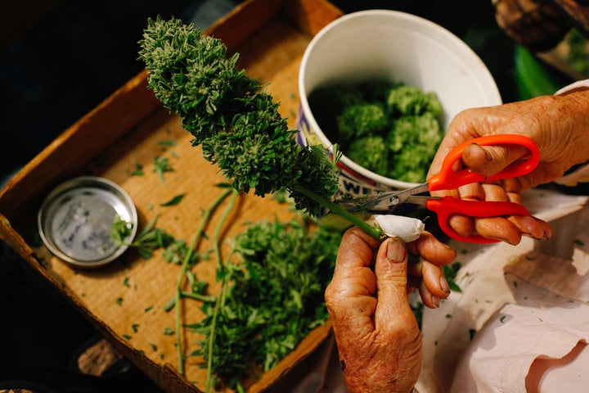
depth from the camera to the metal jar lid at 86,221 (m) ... 0.59
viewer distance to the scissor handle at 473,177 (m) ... 0.46
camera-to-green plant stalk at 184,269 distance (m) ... 0.58
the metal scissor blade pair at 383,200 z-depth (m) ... 0.47
